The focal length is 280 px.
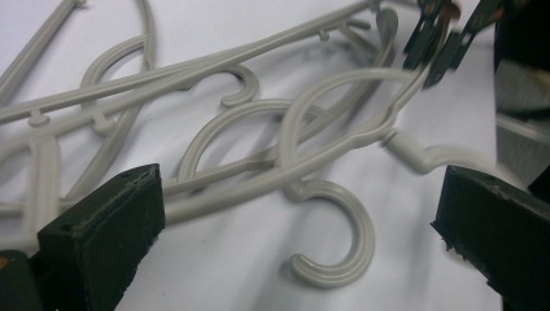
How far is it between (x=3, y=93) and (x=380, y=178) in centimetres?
29.5

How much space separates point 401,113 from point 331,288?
0.166 m

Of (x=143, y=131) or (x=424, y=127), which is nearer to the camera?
(x=143, y=131)

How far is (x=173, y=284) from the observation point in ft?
0.503

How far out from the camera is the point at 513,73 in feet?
5.015

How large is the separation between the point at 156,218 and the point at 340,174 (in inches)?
5.87

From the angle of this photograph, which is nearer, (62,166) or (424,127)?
(62,166)

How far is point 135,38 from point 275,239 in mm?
232

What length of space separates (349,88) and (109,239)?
0.791 feet

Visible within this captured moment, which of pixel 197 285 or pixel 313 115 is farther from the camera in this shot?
pixel 313 115

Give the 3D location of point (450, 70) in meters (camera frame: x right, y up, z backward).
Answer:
(0.185, 0.090, -0.294)

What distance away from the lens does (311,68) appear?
0.909 feet

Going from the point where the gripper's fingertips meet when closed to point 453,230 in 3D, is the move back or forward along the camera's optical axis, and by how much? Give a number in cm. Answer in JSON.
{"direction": "back", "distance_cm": 3.2}

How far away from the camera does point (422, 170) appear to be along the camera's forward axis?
6.37 inches

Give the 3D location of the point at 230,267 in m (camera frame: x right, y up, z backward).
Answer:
(-0.026, -0.064, -0.162)

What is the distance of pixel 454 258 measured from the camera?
17.9 centimetres

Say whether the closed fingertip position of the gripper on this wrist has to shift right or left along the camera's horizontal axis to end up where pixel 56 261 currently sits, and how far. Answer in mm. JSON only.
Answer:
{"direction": "left", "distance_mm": 53}

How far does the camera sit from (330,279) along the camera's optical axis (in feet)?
0.522

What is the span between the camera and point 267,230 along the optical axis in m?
0.177

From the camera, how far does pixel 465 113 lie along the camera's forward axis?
25.8 centimetres

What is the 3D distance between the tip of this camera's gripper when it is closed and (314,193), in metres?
0.077

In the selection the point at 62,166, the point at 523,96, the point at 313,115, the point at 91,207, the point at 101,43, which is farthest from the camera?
the point at 523,96

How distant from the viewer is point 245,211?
0.182m

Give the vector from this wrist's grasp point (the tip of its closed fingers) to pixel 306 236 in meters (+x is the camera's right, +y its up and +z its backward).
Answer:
(0.010, -0.043, -0.064)

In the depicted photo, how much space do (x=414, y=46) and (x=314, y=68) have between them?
0.097m

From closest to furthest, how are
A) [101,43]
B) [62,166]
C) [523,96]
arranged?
[62,166], [101,43], [523,96]

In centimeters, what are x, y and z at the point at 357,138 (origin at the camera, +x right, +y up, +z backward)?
(4.9, 1.1, -16.7)
